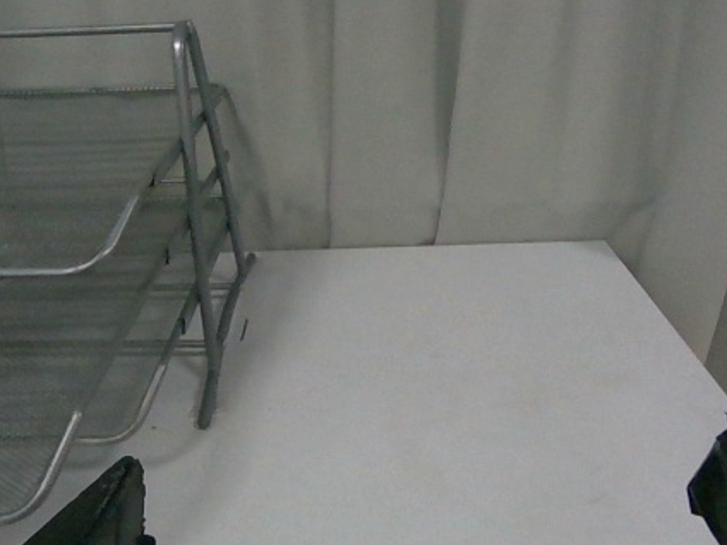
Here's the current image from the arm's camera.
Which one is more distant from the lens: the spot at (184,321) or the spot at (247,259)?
the spot at (247,259)
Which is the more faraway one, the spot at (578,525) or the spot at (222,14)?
the spot at (222,14)
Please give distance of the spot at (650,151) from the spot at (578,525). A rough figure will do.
43 cm
